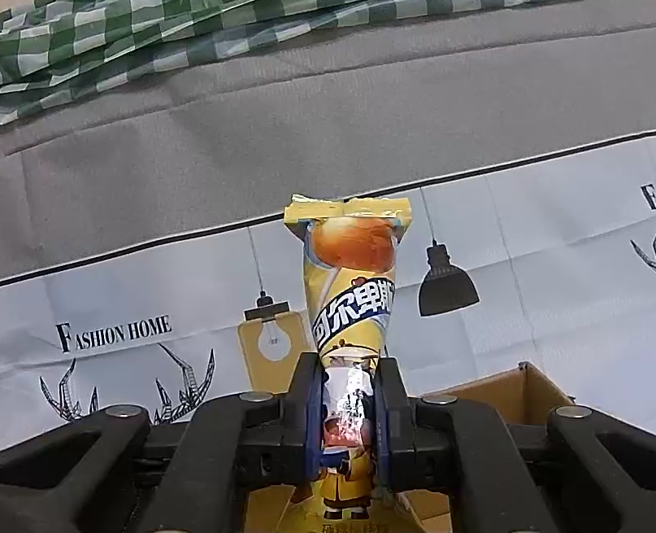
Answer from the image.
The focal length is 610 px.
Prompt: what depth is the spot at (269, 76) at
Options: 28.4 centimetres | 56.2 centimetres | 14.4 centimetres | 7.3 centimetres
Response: 56.2 centimetres

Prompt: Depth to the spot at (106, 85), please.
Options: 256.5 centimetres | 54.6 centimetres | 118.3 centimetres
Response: 54.6 centimetres

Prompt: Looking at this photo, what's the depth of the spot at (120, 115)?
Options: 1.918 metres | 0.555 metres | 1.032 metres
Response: 0.555 metres

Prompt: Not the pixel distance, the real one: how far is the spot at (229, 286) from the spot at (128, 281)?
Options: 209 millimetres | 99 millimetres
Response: 99 millimetres

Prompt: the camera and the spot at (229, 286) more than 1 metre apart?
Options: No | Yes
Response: No

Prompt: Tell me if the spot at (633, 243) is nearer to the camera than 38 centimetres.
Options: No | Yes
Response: No

